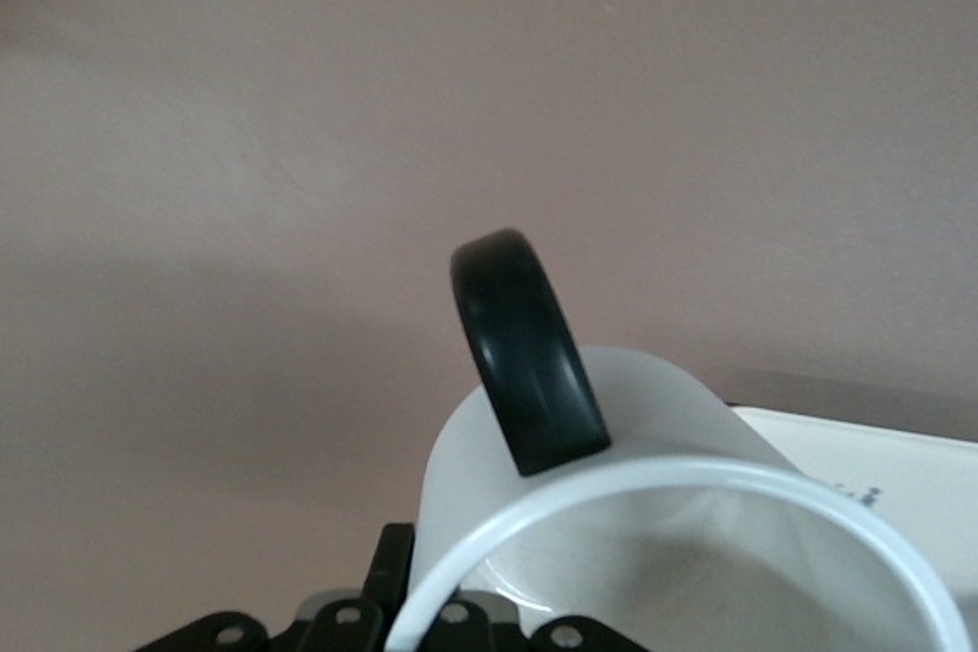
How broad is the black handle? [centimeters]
1.6 cm.
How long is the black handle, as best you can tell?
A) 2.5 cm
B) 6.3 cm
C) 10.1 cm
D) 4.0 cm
D
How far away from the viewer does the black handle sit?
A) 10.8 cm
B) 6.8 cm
A
